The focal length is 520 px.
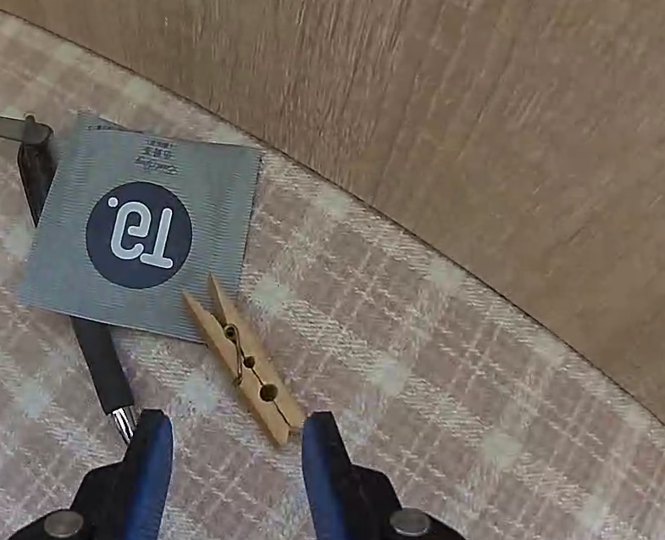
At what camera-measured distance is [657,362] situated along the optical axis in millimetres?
150

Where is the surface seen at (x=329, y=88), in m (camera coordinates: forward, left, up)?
(0.155, 0.000, 0.056)

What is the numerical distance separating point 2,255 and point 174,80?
97mm

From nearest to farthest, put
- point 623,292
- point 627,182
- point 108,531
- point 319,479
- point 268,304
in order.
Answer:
point 108,531, point 319,479, point 627,182, point 623,292, point 268,304

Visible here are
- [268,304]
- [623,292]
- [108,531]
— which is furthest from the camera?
[268,304]

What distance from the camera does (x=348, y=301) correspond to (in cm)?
17.2

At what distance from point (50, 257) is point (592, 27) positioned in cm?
17.8

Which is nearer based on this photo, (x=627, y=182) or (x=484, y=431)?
(x=627, y=182)

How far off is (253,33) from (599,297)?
0.449 ft

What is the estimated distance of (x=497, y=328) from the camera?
17.2 centimetres

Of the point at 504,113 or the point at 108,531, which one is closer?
the point at 108,531

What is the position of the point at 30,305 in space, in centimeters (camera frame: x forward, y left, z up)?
(16.4, 10.8, -1.2)

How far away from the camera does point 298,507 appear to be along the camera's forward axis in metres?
0.151

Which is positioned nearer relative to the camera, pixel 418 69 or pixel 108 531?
pixel 108 531

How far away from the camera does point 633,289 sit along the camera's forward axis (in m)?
0.141

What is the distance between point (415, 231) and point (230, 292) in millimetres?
66

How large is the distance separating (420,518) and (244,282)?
0.108 metres

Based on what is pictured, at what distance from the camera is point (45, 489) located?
0.145 metres

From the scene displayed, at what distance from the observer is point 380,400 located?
0.533 ft

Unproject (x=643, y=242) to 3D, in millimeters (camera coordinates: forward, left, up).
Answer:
(128, -89, 8)

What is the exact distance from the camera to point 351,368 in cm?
16.5

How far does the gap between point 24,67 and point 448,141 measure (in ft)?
0.640

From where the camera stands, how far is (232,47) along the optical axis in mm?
162
